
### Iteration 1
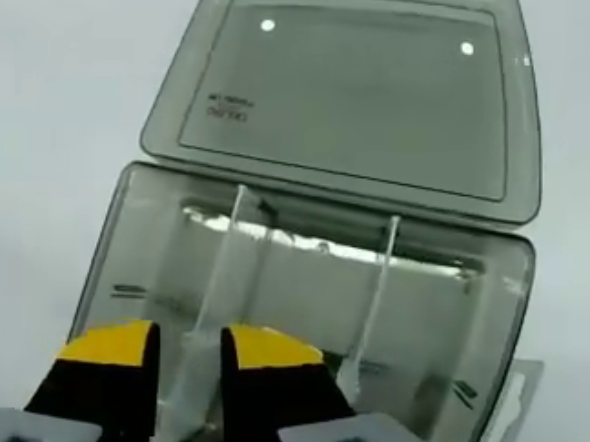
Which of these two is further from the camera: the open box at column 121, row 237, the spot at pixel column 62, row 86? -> spot at pixel column 62, row 86

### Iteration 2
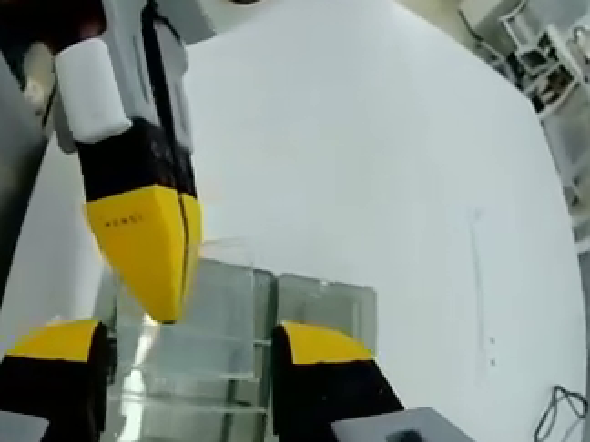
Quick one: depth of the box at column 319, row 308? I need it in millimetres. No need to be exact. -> 334
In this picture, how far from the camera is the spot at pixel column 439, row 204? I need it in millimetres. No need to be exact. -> 532
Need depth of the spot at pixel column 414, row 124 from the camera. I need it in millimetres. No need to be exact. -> 569
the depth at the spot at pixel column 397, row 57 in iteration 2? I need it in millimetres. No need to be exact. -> 628

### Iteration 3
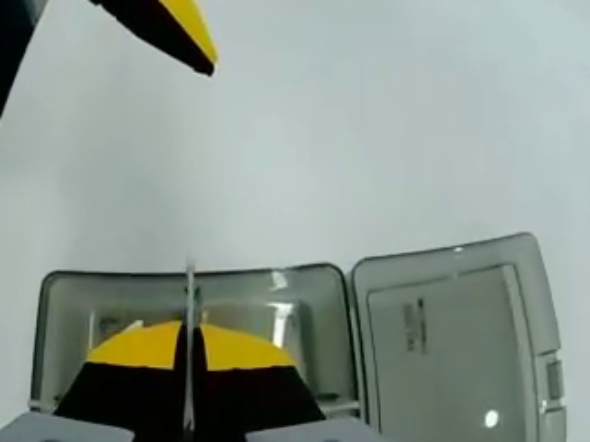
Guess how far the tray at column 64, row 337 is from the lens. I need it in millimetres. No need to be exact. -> 128

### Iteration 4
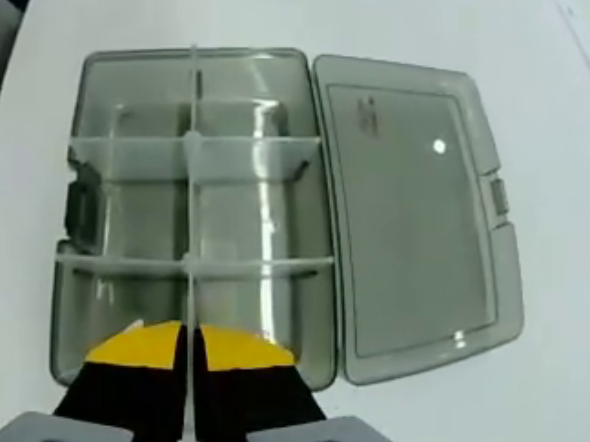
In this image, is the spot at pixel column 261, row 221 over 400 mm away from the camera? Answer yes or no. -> no
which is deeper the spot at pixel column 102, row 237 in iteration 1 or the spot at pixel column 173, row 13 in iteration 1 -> spot at pixel column 173, row 13 in iteration 1
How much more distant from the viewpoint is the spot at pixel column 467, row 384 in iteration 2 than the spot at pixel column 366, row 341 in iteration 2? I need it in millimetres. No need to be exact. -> 104

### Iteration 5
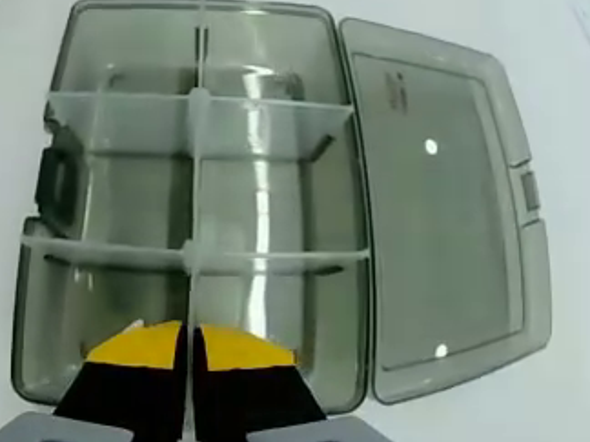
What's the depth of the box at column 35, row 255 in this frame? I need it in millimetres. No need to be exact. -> 106
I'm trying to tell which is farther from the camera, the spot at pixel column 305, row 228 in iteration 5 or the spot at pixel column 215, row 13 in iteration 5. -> spot at pixel column 305, row 228 in iteration 5
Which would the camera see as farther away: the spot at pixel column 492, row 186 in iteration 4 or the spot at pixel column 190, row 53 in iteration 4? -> spot at pixel column 492, row 186 in iteration 4
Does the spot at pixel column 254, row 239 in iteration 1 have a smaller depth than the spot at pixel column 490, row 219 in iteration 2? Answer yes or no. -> yes
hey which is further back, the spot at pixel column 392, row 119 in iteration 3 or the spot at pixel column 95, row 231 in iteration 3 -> spot at pixel column 392, row 119 in iteration 3
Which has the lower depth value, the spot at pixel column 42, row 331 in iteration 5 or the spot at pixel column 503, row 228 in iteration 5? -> spot at pixel column 42, row 331 in iteration 5
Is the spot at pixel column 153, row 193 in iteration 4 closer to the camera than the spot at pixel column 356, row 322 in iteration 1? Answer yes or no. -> no
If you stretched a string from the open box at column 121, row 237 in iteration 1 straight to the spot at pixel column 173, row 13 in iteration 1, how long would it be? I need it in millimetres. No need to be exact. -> 156
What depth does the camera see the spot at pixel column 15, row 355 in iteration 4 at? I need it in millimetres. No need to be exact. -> 158
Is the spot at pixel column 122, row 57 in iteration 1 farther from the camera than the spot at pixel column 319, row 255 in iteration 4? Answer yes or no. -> yes
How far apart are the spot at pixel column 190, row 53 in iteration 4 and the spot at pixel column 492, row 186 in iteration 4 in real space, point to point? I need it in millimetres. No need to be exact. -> 187
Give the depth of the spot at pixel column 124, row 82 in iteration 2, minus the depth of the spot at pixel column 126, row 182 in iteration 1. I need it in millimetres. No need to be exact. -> -40
